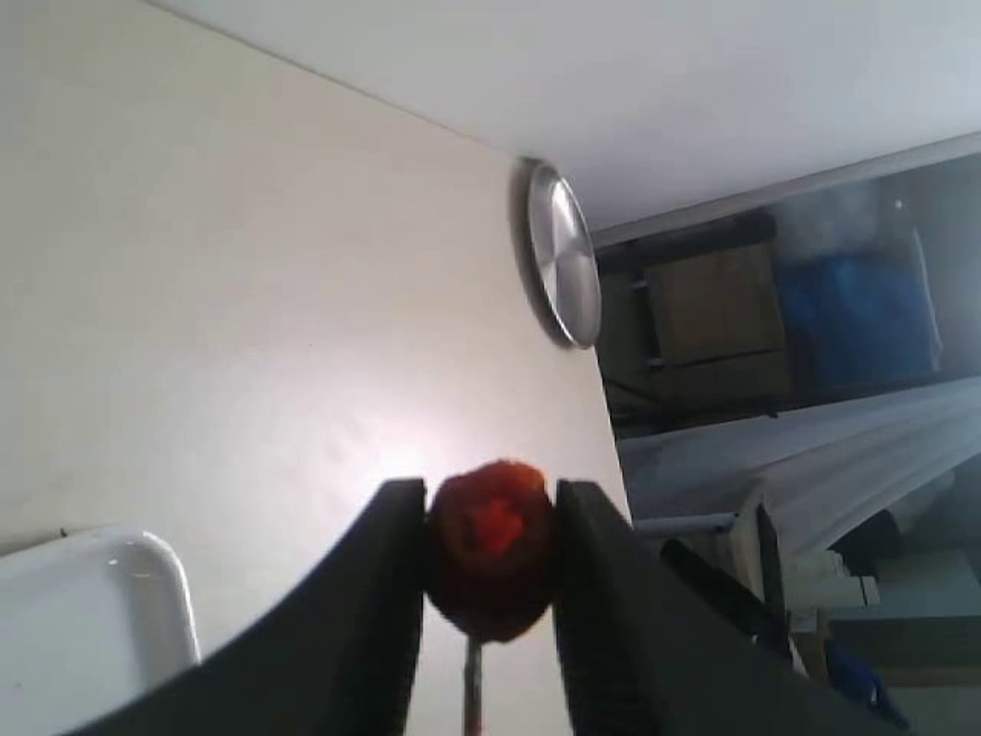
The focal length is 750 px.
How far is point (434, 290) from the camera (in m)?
0.554
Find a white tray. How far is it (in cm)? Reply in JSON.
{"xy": [97, 624], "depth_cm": 26.2}
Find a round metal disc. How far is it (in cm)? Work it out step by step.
Position in the image: (560, 236)
Endpoints: (545, 163), (582, 347)
Size in pixels = √((582 − 545)² + (347 − 163)²) = 188 px
Real size ≈ 20.6 cm
Distance = focal length × real size ÷ size in pixels = 750 × 20.6 ÷ 188 = 82.2 cm
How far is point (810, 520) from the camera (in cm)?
204.0
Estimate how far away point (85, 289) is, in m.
0.290
